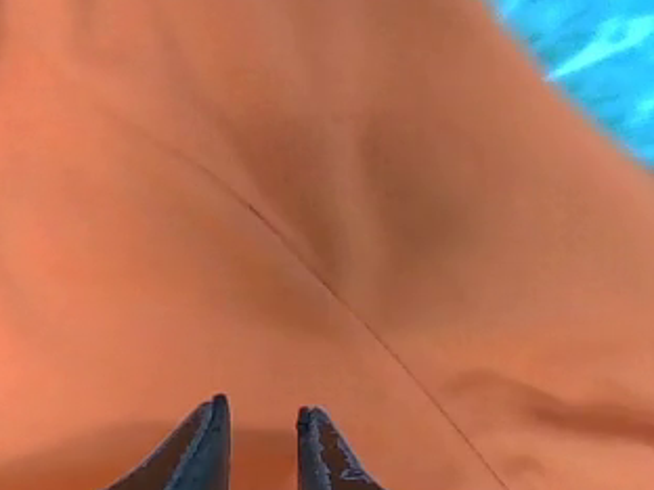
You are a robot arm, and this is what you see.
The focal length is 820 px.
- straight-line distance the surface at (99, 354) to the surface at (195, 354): 2 cm
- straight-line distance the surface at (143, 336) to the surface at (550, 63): 11 cm
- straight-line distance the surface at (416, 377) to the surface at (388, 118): 7 cm
